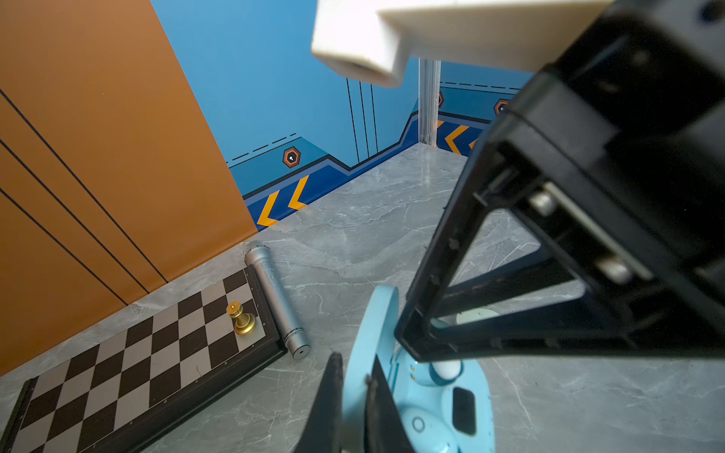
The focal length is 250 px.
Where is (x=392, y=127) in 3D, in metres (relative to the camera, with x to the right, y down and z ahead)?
(0.117, -0.261, 0.753)

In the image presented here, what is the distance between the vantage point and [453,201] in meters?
0.073

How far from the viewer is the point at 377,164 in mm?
772

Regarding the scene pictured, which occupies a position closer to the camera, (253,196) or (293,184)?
(253,196)

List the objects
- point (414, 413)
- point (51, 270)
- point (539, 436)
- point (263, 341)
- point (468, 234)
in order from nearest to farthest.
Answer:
point (468, 234) → point (414, 413) → point (539, 436) → point (263, 341) → point (51, 270)

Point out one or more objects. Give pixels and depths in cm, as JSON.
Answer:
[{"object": "chessboard", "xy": [137, 373], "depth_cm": 33.0}, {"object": "raised lid", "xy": [373, 325], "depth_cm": 9.3}]

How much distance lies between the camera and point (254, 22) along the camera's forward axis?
0.448 m

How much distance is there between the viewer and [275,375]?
34.0cm

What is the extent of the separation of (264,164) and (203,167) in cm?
11.9

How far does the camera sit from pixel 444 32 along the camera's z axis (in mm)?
78

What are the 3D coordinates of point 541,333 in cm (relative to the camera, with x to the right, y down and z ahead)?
(5.3, 2.9, 7.1)

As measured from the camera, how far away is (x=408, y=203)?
1.883 feet

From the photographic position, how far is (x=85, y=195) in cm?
39.9

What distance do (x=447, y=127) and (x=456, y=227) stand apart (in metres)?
0.796

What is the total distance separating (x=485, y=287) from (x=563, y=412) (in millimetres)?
277

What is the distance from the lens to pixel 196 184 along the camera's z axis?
49.1cm

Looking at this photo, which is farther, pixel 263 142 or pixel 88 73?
pixel 263 142

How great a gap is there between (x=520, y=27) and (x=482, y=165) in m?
0.036
